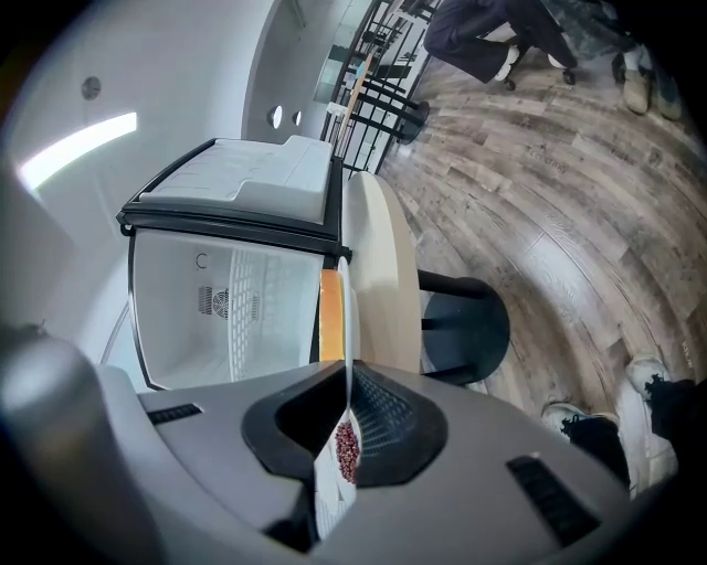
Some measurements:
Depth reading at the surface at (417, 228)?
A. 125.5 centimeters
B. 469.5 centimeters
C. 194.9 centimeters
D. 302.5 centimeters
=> A. 125.5 centimeters
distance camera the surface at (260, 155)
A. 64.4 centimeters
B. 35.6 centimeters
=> B. 35.6 centimeters
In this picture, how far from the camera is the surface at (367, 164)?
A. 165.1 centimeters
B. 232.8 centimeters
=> B. 232.8 centimeters
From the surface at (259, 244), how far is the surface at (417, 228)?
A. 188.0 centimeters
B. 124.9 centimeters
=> B. 124.9 centimeters
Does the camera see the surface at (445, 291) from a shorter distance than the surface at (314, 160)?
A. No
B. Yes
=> A. No
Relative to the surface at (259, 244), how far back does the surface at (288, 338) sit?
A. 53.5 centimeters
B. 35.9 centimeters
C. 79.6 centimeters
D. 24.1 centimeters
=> D. 24.1 centimeters
